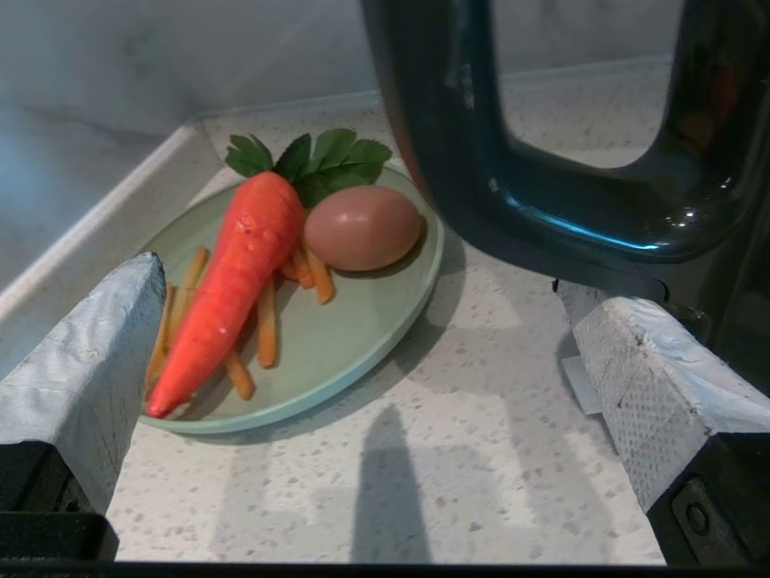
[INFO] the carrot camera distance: 26.5 centimeters.
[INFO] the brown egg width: 4.5 centimeters.
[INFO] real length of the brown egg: 6.3 centimeters.
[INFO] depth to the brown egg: 26.5 centimeters.
